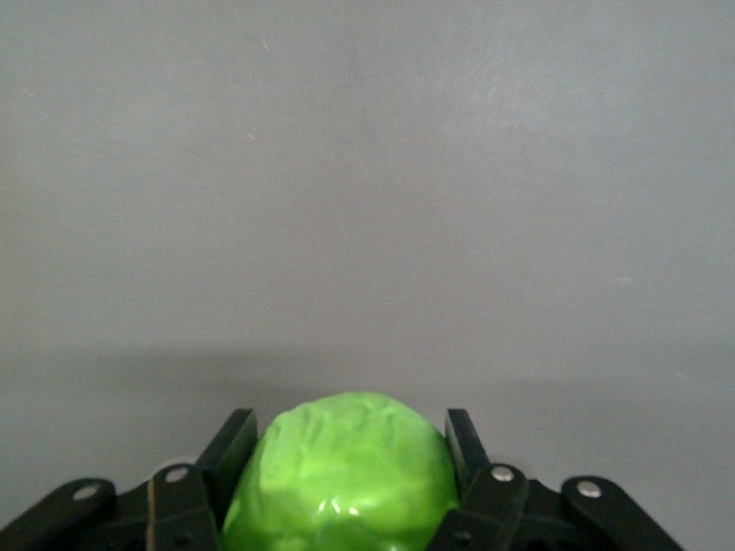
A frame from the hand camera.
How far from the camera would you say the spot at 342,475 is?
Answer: I'd say 10.8 centimetres.
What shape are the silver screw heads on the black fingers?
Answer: Round
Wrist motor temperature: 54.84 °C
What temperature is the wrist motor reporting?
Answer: The wrist motor is reporting 54.84 °C.
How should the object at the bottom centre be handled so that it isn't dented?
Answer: Gently, with light, even pressure
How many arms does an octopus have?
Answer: Eight arms
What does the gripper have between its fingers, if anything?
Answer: It has a shiny, bright green object with a bumpy surface between its fingers.
